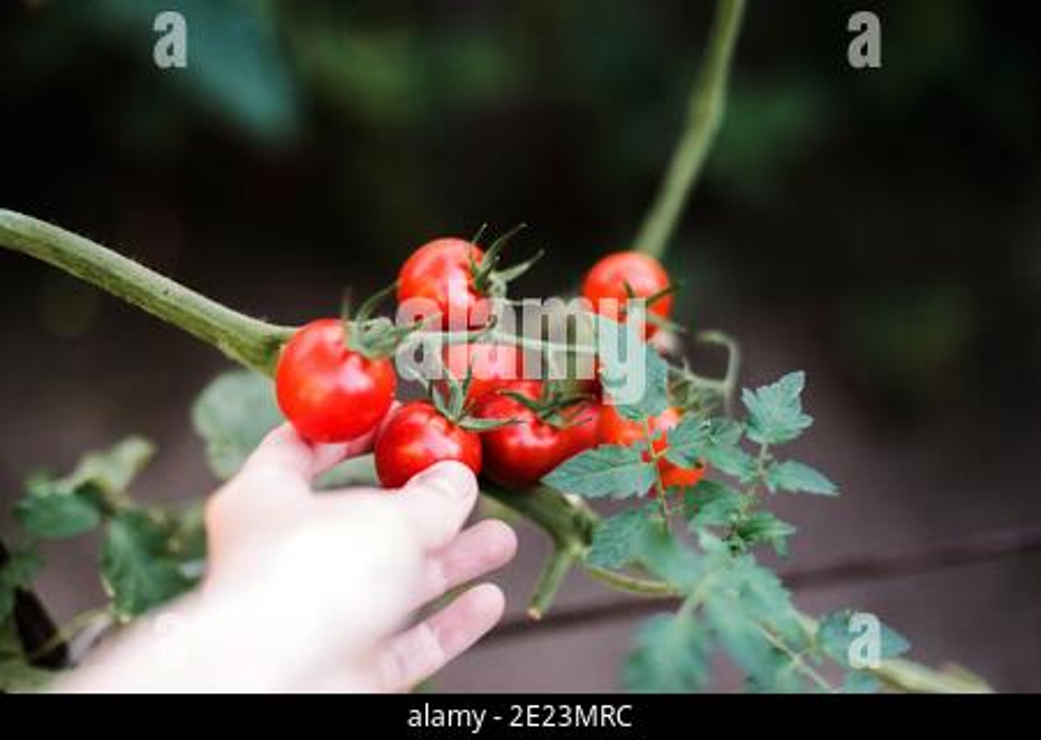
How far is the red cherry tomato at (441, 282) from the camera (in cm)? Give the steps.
Edge pixels: (396, 297), (485, 298)
Real size ≈ 2.2 cm
Size in the image = sqrt((485 - 396)^2 + (298 - 297)^2) = 89 px
Focal length ≈ 1430 px
Depth = focal length * real size / size in the image = 1430 * 2.2 / 89 = 35.3 cm
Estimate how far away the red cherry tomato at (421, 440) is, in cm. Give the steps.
Edge pixels: (373, 446), (482, 446)
Real size ≈ 2.6 cm
Size in the image = 482 - 373 = 109 px
Depth = focal length * real size / size in the image = 1430 * 2.6 / 109 = 34.1 cm
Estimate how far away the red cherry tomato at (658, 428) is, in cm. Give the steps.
Edge pixels: (601, 406), (702, 477)
Real size ≈ 3.0 cm
Size in the image = sqrt((702 - 601)^2 + (477 - 406)^2) = 123 px
Depth = focal length * real size / size in the image = 1430 * 3.0 / 123 = 34.9 cm
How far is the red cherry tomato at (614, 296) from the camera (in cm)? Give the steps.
Edge pixels: (587, 271), (670, 313)
Real size ≈ 2.5 cm
Size in the image = sqrt((670 - 587)^2 + (313 - 271)^2) = 93 px
Depth = focal length * real size / size in the image = 1430 * 2.5 / 93 = 38.4 cm
